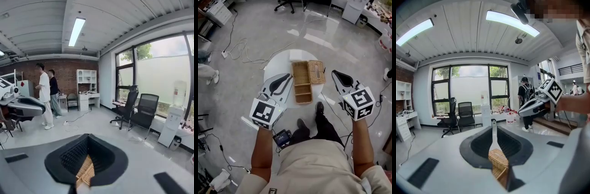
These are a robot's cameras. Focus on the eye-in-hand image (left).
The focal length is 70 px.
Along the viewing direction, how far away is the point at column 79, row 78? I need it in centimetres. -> 317 centimeters
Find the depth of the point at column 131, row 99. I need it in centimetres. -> 167 centimeters
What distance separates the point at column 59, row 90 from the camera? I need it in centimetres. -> 286 centimeters
